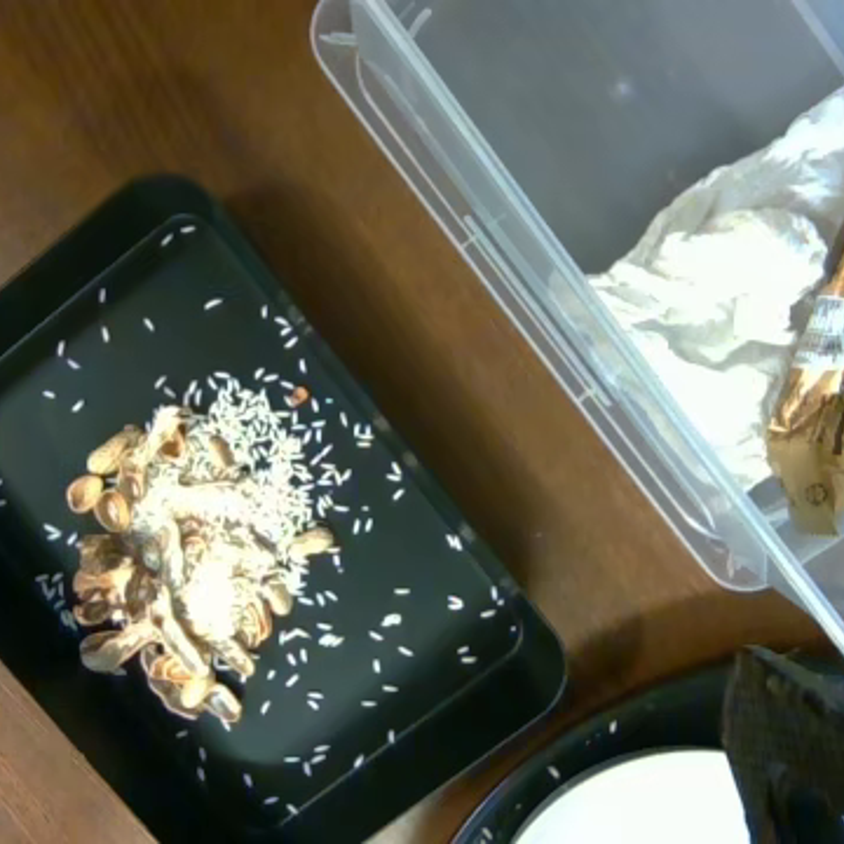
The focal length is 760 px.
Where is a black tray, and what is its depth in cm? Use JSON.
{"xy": [148, 301], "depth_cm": 33.3}
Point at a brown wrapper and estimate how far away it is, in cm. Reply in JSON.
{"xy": [819, 432], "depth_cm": 30.2}
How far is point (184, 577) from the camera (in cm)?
33.6
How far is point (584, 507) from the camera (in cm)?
34.5
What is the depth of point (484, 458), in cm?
34.3
